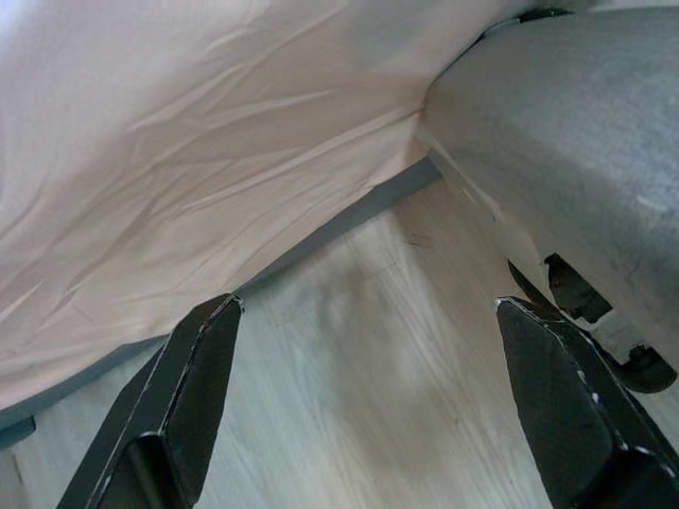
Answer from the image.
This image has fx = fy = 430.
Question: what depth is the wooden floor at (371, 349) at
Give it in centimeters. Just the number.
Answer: 51.6

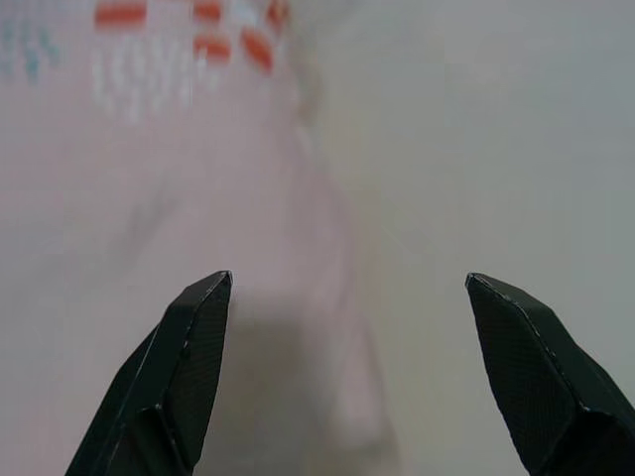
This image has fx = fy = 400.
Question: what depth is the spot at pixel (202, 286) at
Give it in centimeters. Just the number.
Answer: 10.2

